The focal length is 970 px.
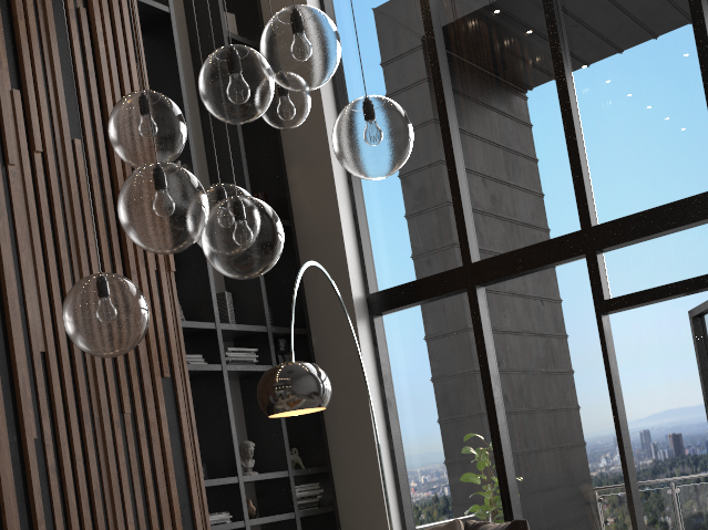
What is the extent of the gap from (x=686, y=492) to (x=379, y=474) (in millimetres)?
4941

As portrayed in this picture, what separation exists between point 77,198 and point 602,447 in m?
3.50

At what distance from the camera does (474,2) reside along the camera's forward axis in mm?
6949

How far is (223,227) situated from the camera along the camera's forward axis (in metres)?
2.74

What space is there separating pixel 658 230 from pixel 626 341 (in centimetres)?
1864

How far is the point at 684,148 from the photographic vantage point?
598cm

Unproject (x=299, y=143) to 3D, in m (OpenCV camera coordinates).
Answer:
(-0.40, -0.88, 7.41)

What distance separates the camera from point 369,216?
730cm

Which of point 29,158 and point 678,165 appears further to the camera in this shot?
point 678,165

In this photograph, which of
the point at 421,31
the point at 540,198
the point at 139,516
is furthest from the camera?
the point at 421,31

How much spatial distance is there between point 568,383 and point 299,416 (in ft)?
6.65

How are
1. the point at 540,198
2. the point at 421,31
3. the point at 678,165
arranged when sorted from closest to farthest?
the point at 678,165, the point at 540,198, the point at 421,31

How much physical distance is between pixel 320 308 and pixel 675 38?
2.89 metres

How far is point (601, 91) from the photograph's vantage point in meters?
6.33

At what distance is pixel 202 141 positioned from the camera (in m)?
7.31

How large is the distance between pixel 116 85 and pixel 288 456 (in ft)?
8.61

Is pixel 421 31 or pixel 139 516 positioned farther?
pixel 421 31

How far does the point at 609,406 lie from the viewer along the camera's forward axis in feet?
19.9

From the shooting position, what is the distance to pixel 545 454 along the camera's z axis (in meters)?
6.27

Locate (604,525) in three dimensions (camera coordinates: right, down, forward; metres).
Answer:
(1.59, 1.63, 5.98)

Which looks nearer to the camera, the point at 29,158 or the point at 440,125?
the point at 29,158

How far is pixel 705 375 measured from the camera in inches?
249

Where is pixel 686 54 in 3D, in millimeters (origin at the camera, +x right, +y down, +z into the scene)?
(1950, -1209, 6044)
